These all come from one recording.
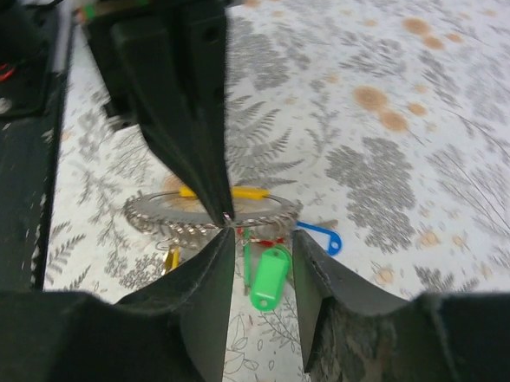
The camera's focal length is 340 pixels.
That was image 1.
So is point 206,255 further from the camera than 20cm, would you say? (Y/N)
N.
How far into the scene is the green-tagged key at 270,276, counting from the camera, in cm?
25.1cm.
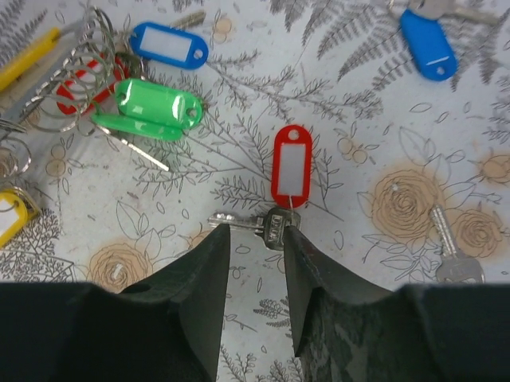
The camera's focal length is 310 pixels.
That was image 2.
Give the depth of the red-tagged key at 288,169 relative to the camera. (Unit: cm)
18.0cm.
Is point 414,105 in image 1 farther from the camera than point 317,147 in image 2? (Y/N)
Y.
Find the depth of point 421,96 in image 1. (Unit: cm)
39.5cm.
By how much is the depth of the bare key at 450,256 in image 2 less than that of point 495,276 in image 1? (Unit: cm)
10.8cm.
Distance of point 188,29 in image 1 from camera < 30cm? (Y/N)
Y.
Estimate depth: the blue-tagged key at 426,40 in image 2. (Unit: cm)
17.7cm.
